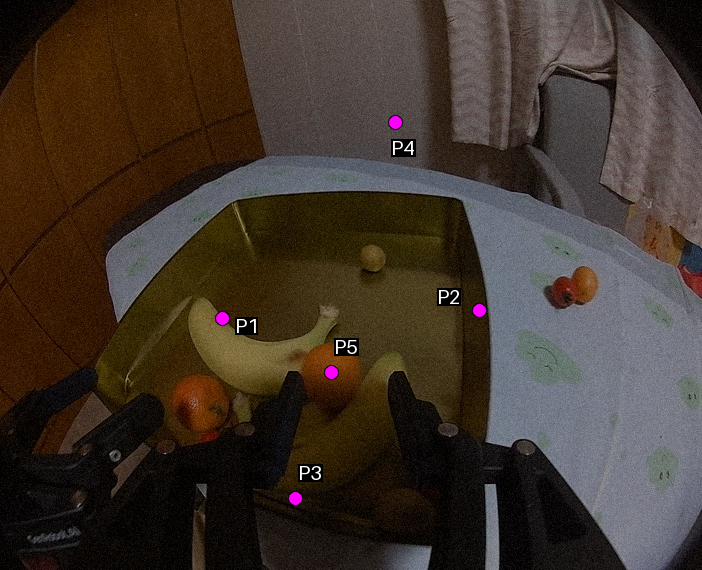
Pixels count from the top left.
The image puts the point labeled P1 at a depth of 18.8 centimetres.
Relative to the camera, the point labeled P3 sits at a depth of 12.4 centimetres.
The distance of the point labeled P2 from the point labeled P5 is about 9.7 centimetres.
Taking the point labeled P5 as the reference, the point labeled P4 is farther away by 88.4 centimetres.
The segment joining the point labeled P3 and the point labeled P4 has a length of 135.3 centimetres.
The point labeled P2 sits 15.2 centimetres from the camera.
